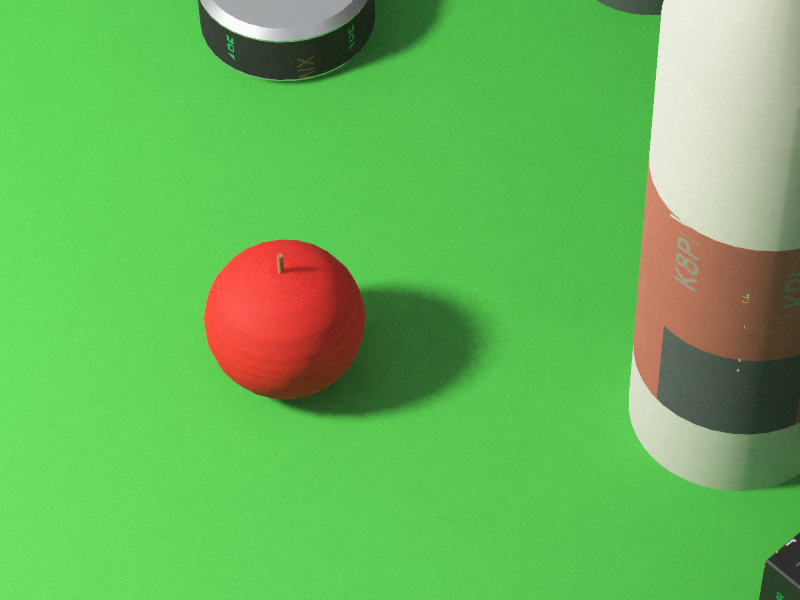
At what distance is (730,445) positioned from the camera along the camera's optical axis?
108.0 cm

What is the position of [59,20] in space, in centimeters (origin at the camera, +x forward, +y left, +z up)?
(128.9, 16.7, 13.7)

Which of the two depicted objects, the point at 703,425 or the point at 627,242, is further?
the point at 627,242

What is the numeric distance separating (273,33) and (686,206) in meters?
0.31

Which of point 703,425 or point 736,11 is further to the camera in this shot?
point 703,425

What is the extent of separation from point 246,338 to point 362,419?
69mm

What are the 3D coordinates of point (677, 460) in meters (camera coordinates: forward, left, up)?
(1.102, -0.116, -0.067)

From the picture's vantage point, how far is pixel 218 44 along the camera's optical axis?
4.119 ft

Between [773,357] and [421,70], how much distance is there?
0.30m

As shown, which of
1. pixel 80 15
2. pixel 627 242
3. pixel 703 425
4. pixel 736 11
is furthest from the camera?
pixel 80 15

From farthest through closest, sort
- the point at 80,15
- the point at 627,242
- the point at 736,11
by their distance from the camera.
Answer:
the point at 80,15, the point at 627,242, the point at 736,11

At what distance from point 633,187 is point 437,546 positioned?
21.8 centimetres

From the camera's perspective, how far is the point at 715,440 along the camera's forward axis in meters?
1.08

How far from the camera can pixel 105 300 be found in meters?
1.18

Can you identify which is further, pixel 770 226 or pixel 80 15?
pixel 80 15

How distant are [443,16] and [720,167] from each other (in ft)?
1.16

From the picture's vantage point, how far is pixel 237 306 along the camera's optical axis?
1.10 meters

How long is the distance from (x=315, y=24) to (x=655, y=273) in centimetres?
27.2

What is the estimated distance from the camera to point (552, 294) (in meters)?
1.17

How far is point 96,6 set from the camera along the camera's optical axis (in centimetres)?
129.4

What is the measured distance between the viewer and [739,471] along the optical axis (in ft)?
3.59

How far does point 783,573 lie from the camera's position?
3.278ft

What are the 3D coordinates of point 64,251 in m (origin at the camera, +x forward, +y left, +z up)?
(1.194, 0.152, 0.022)
